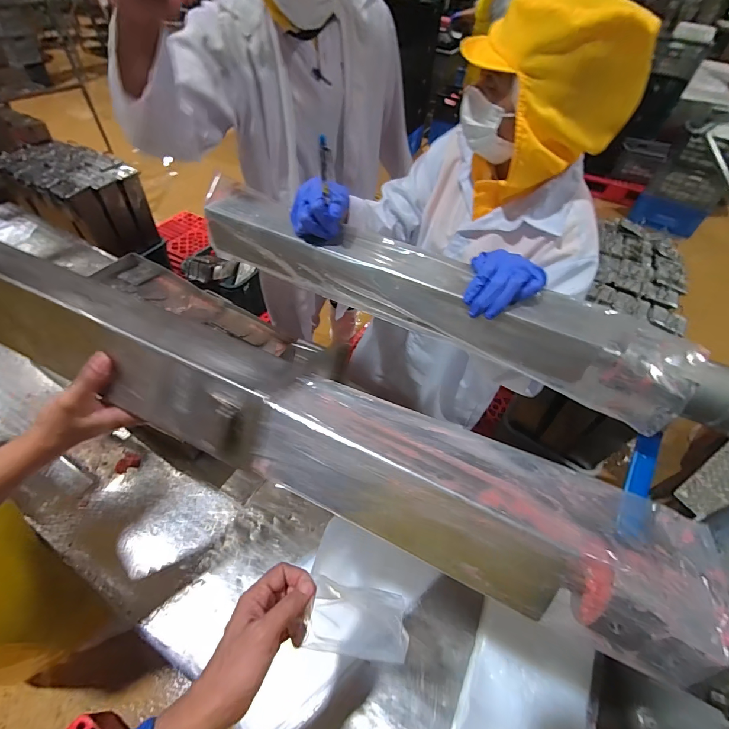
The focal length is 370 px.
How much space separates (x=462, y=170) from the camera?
0.703 metres

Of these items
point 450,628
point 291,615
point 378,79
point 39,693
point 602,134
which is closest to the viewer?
point 291,615

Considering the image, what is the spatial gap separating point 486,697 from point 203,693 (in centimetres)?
50.4

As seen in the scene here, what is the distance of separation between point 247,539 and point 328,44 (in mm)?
1068

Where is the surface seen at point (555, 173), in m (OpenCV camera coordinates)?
(0.295, -0.296, 0.573)

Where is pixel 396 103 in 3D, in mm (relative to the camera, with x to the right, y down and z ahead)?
(89, -721, 1026)

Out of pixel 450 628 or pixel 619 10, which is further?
pixel 450 628

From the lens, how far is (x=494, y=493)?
1.014 ft

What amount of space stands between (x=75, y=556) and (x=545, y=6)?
1.168 m

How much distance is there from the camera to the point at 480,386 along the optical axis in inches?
36.00

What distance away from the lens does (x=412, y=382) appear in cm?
102.6

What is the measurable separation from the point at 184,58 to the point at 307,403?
0.717m

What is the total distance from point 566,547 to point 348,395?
22.9 cm

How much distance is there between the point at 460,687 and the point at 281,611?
47.9 centimetres

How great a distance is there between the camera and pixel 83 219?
4.918 ft

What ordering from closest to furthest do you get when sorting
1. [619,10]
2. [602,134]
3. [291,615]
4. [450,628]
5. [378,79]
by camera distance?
1. [291,615]
2. [619,10]
3. [602,134]
4. [450,628]
5. [378,79]

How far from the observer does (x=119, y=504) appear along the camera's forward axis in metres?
0.802

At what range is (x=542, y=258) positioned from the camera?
635mm

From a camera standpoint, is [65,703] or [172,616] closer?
[172,616]

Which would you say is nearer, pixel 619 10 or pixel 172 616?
pixel 619 10

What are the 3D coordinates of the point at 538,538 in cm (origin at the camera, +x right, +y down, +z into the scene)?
(13.0, 13.1, 27.9)

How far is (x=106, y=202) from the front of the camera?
1.538 m

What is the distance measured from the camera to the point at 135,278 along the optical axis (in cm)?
119.5
